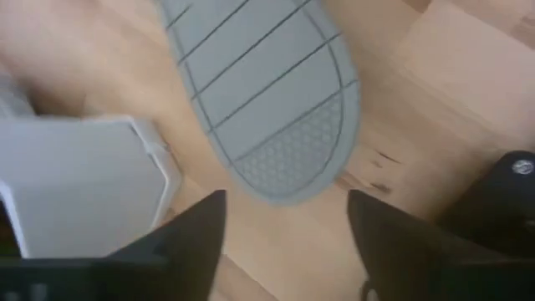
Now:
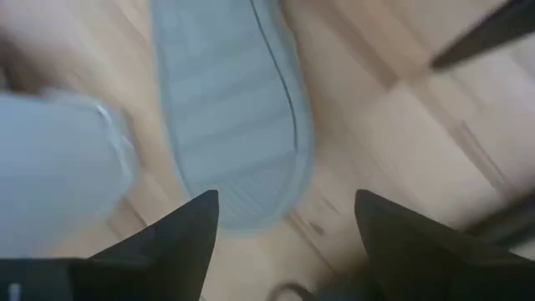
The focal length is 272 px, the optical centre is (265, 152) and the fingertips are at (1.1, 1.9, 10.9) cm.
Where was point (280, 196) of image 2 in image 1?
[329, 152]
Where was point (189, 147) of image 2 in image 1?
[223, 121]
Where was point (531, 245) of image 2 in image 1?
out of view
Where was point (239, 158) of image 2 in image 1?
[278, 117]
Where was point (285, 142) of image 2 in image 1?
[326, 83]
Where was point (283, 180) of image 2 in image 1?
[332, 129]
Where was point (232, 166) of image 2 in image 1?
[272, 128]
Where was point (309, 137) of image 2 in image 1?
[353, 68]
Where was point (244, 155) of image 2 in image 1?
[282, 111]
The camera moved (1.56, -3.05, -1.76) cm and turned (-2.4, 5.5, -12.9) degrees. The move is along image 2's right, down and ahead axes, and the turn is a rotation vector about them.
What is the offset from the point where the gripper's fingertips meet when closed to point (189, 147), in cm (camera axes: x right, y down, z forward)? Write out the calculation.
Same point in image 1: (223, 121)
Lens distortion: small
With the camera's turn undone = (223, 121) rotated by (2.4, -5.5, 12.9) degrees = (205, 97)
Disparity in y = 97 - 147 = -50 px
Pixels from centre = 97 - 152 = -55 px
Depth = (focal length * move down - pixels from centre * move ahead) / disparity = (272 * (-3.05) - (-55) * (-1.76)) / (-50) = (-829.6 - 96.8) / (-50) = -926.4 / (-50) = 18.5 cm
Right of the camera = (x - centre x) * depth / focal length = (189 - 265) * 18.5 / 272 = -5.2 cm
Down from the camera = (y - centre y) * depth / focal length = (147 - 152) * 18.5 / 272 = -0.3 cm
From the fingertips = (right, down, depth) - fingertips = (-5.2, -0.3, 18.5) - (1.1, 1.9, 10.9) = (-6.3, -2.2, 7.6) cm
Between the fingers? no
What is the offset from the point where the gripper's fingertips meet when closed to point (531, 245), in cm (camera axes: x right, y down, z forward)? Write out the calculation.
Same point in image 1: out of view, so can't triangulate
Depth ~ 17.6 cm
Right of the camera ~ 17.4 cm
Down from the camera ~ 6.1 cm
From the fingertips = (right, down, depth) - fingertips = (17.4, 6.1, 17.6) - (1.1, 1.9, 10.9) = (16.3, 4.2, 6.7) cm
Between the fingers? no
